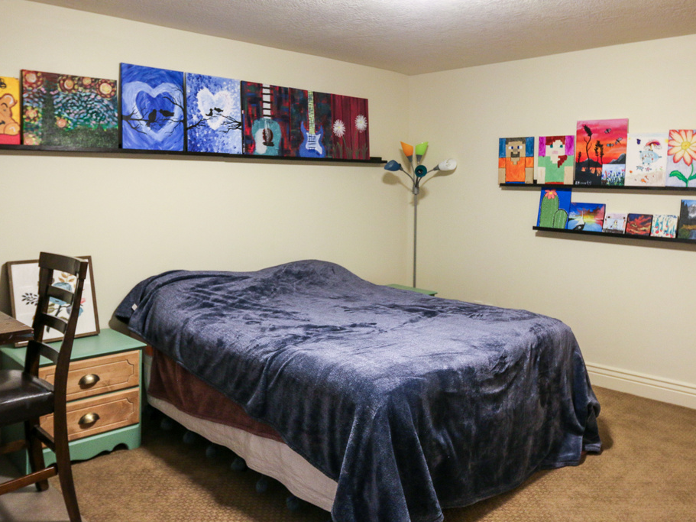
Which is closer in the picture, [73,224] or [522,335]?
[522,335]

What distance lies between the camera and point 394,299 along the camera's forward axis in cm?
346

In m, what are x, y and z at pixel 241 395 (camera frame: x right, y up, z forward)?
(-0.44, -0.55, 2.49)

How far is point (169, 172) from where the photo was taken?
3520 millimetres

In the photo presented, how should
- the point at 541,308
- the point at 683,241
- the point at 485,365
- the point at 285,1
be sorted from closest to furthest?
the point at 485,365, the point at 285,1, the point at 683,241, the point at 541,308

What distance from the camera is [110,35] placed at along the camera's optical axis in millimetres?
3225

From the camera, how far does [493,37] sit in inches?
139

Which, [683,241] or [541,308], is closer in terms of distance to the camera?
[683,241]

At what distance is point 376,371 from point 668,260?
2369 mm

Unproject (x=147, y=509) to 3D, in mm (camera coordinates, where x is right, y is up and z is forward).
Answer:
(-807, -1002, 2441)

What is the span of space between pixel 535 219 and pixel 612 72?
3.45 feet

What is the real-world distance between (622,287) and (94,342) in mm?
3117

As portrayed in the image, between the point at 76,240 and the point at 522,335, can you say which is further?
the point at 76,240

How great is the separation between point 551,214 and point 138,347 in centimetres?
274

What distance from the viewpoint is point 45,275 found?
2371 millimetres

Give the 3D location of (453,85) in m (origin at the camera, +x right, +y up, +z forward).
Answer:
(0.80, 1.32, 4.53)

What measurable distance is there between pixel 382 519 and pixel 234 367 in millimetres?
923

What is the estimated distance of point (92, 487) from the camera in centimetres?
261

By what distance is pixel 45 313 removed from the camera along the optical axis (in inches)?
93.1

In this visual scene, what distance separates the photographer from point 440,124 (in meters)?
4.65

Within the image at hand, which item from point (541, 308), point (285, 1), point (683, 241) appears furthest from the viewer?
point (541, 308)

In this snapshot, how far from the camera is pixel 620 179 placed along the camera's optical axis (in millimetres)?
3695

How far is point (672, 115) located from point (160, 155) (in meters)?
3.00
